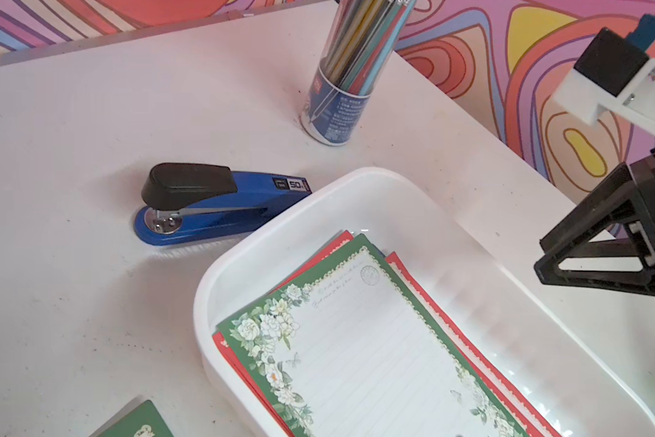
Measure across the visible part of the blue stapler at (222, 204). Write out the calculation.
Actual size ≈ 5.9 cm
Edges: (222, 166), (222, 236)
Apparent size = 236 - 166 = 70 px
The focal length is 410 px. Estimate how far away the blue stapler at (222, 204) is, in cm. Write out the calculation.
Depth = focal length × actual size / apparent size = 410 × 5.9 / 70 = 34.6 cm
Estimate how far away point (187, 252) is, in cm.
34.3
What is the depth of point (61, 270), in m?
0.295
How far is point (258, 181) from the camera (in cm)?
36.0
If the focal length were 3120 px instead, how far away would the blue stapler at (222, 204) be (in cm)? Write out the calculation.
Depth = focal length × actual size / apparent size = 3120 × 5.9 / 70 = 263.0 cm
